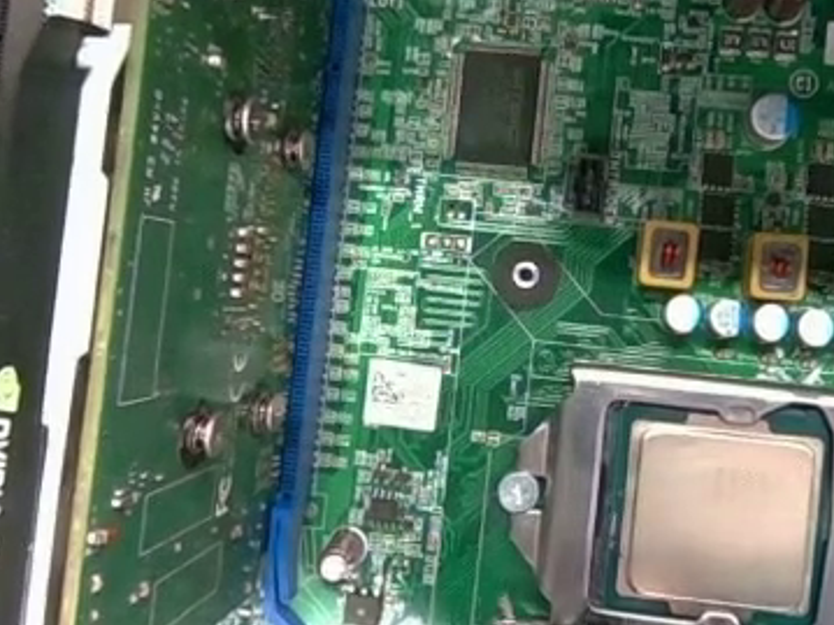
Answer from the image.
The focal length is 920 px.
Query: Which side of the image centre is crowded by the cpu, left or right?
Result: right
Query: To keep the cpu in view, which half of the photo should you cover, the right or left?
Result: left
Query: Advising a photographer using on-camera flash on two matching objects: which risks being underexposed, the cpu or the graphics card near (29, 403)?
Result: the cpu
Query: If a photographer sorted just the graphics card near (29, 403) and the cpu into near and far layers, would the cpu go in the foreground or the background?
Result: the background
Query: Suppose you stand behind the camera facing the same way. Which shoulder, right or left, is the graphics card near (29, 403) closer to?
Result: left
